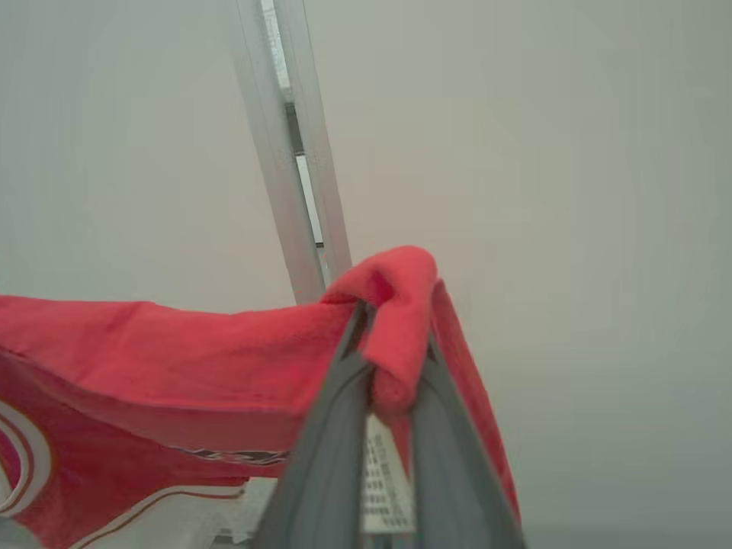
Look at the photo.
farther of pixel 611,92 and pixel 12,280: pixel 12,280
farther of pixel 22,113 and pixel 638,223: pixel 22,113
farther of pixel 86,267 and pixel 650,70: pixel 86,267
